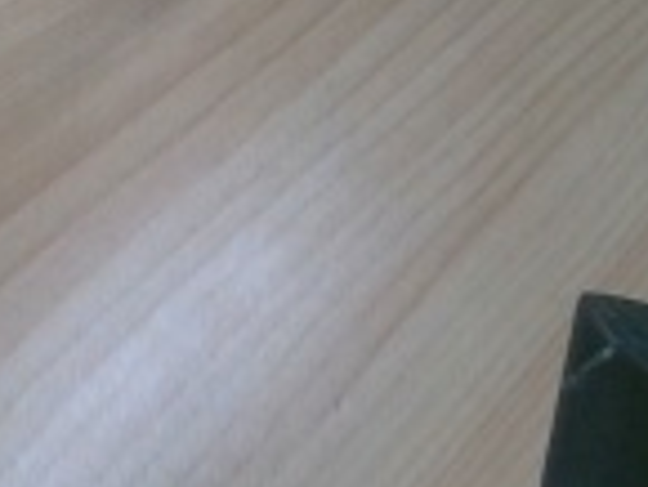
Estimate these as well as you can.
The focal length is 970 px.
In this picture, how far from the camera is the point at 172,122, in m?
0.224

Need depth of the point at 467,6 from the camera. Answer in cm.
27.0

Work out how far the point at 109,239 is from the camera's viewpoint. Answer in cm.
20.0

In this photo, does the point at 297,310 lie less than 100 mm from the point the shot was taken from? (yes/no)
No

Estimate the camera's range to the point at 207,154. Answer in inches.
8.7

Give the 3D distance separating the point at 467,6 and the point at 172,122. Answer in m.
0.089

